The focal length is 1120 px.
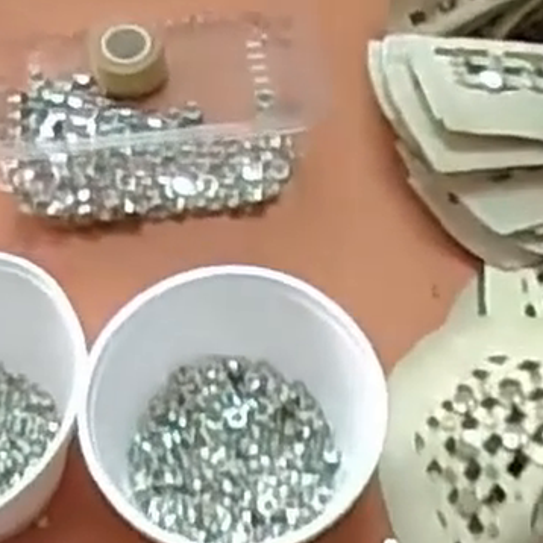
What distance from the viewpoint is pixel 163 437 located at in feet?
1.73

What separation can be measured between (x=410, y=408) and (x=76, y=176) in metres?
0.23

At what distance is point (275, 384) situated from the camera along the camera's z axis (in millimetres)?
551

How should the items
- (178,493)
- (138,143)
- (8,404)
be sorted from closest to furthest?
(178,493), (8,404), (138,143)

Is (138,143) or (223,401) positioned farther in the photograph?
(138,143)

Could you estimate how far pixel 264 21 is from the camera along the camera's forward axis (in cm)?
71.4

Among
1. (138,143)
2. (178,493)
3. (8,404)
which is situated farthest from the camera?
(138,143)

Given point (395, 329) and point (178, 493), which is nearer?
point (178, 493)

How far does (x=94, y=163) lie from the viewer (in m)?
0.64

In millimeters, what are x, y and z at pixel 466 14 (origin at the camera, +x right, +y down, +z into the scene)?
(113, -149, 646)

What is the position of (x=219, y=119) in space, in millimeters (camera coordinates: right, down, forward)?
(-31, -92, 671)

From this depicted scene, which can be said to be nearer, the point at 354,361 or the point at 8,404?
the point at 354,361

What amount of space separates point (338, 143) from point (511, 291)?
139mm

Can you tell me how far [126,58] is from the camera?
0.66 m

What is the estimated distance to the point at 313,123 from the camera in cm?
66.6

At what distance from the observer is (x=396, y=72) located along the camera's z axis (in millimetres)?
607

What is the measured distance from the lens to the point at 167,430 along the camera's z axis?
0.53 meters

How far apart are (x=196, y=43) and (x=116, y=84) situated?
0.07m

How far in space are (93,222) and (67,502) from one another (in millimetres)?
159

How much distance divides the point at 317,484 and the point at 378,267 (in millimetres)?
147

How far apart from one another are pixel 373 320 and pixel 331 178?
0.313 ft

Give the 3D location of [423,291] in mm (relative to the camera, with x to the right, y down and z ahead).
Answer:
(82, 11, 604)

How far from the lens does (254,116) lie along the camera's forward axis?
67.3cm
